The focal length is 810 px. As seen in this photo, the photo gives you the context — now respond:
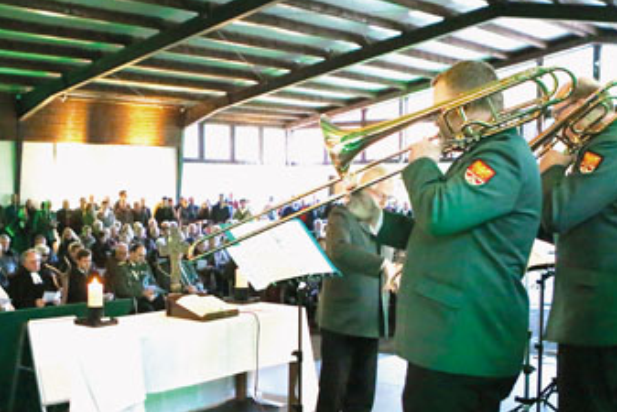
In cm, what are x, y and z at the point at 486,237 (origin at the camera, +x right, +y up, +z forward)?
(46, -8, 225)

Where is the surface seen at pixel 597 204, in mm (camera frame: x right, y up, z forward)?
(897, 2, 2731)

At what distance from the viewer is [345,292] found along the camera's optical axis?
13.1ft

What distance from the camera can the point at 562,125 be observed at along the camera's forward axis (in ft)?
9.52

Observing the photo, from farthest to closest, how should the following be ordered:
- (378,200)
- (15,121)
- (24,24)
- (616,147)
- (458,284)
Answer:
(15,121)
(24,24)
(378,200)
(616,147)
(458,284)

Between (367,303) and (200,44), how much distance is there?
11.6 metres

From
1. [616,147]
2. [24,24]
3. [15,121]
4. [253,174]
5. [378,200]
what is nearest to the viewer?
[616,147]

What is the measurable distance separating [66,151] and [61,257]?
6321 mm

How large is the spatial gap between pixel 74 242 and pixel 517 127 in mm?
8714

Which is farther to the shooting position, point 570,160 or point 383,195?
point 383,195

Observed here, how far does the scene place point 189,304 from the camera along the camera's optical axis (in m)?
4.81

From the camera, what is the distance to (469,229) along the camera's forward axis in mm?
2239

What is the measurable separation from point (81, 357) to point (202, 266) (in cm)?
606

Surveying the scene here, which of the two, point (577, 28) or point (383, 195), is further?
point (577, 28)

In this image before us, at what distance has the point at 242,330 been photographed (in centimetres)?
494

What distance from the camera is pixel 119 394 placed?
4.01 m

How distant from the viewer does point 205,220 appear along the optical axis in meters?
15.9

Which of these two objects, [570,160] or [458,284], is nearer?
[458,284]

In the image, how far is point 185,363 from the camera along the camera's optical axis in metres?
4.53

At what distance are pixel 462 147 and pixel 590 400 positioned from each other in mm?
1117

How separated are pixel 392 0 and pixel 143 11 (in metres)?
4.04

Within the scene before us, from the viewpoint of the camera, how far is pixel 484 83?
2311 millimetres

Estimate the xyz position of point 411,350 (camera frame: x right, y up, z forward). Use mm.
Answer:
(276, -400, 2288)
